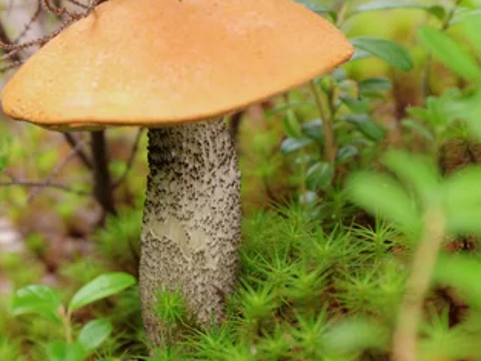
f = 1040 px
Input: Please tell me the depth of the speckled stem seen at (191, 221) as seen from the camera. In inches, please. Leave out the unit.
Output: 12.9
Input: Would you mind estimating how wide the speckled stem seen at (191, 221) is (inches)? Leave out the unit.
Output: 1.2
